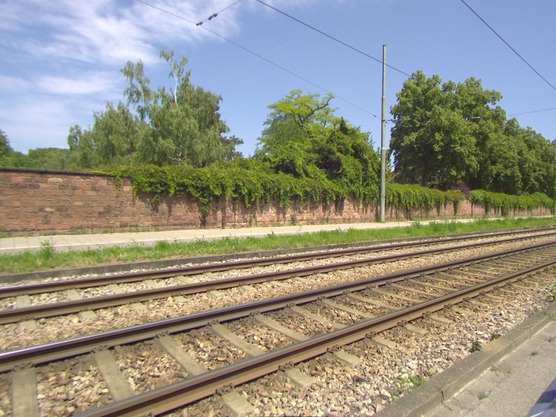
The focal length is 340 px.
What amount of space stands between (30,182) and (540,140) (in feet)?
234

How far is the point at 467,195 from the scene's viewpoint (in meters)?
33.9

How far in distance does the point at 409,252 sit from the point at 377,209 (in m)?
12.4

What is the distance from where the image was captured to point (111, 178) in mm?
12828

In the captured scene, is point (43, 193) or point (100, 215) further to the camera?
point (100, 215)

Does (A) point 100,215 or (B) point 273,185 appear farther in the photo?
(B) point 273,185

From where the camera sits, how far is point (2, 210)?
432 inches

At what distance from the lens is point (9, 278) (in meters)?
6.34

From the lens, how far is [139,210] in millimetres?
13410

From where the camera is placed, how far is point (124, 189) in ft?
42.9

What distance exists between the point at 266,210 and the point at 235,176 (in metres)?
2.63

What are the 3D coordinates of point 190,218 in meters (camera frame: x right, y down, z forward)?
(-3.65, 0.42, 14.67)

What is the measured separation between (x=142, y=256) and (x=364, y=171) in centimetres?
1673

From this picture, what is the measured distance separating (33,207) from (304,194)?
11.8 metres

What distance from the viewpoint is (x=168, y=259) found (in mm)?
8027

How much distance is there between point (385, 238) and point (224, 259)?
23.3 ft

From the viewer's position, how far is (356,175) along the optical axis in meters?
21.3

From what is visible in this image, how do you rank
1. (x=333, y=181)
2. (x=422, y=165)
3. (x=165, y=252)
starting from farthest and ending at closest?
(x=422, y=165), (x=333, y=181), (x=165, y=252)

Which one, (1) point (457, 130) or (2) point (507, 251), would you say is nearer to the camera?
(2) point (507, 251)

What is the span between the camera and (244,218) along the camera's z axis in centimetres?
1634

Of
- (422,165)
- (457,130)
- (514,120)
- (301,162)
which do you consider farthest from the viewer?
(514,120)

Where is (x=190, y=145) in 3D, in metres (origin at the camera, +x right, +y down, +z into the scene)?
(-7.36, -5.14, 29.34)

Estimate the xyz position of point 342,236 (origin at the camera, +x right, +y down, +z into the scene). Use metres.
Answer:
(2.32, 0.96, 12.26)
